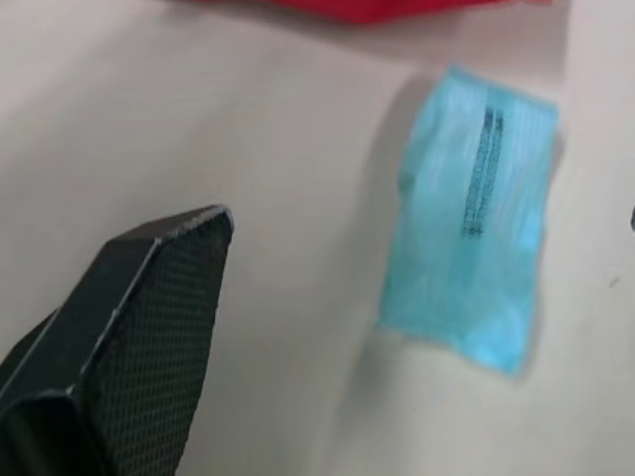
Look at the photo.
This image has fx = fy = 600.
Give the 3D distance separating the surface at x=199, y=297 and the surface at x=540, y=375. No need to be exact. 11 centimetres
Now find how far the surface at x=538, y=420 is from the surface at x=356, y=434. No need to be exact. 5 centimetres
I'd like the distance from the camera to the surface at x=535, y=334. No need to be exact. 17 centimetres
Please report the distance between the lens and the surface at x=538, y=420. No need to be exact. 16 centimetres
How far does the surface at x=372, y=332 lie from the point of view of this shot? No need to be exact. 17 centimetres
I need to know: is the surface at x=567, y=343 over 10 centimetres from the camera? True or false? true
